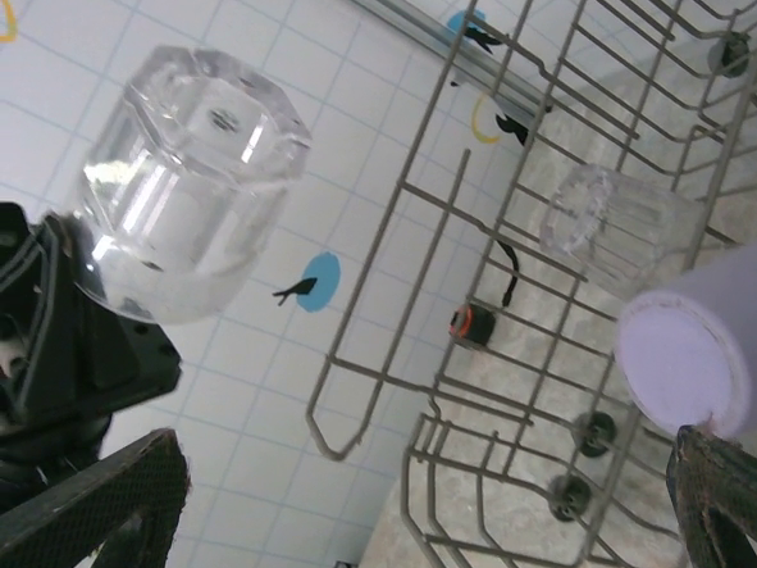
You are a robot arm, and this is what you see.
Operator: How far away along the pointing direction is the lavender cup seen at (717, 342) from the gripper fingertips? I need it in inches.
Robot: 3.0 in.
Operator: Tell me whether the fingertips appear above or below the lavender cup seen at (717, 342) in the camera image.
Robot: Below.
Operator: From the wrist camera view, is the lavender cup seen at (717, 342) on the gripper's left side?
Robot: No.
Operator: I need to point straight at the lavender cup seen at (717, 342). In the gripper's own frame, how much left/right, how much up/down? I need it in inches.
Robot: Right by 4.0 in / down by 1.0 in.
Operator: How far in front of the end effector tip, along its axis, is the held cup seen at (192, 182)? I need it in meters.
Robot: 0.092 m.
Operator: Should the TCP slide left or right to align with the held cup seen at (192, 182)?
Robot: Left.
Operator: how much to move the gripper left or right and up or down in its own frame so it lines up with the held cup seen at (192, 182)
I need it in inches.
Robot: Left by 3.1 in / up by 1.0 in.
